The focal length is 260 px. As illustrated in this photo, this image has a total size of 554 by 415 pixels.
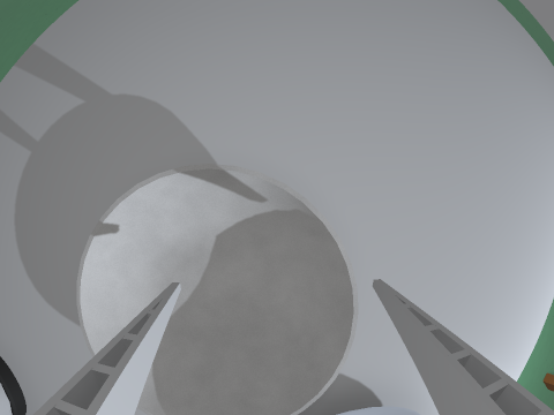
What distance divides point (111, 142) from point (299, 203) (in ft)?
0.497

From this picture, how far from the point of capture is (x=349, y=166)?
0.622 ft

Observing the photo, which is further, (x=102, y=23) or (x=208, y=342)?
(x=102, y=23)

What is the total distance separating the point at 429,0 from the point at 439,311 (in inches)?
15.57

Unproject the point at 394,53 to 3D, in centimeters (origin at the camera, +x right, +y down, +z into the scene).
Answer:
(12.0, -15.4, 21.5)

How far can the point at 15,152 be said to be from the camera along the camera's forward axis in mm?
157

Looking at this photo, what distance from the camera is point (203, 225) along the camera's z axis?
0.164 meters

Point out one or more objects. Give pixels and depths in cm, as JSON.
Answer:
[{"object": "bowl", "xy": [234, 297], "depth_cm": 16.3}]

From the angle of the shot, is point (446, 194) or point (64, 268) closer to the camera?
point (64, 268)

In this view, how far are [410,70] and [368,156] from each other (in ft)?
0.381

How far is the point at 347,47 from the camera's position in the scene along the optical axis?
20.8 centimetres

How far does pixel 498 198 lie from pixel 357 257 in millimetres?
183

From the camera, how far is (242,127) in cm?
18.4

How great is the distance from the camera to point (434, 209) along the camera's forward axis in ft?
0.638

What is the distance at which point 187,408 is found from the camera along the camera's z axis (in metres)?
0.128

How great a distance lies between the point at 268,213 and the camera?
0.158 meters

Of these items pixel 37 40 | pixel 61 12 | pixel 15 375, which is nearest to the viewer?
pixel 15 375

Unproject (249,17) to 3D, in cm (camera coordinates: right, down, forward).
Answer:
(-2.3, -17.9, 20.1)
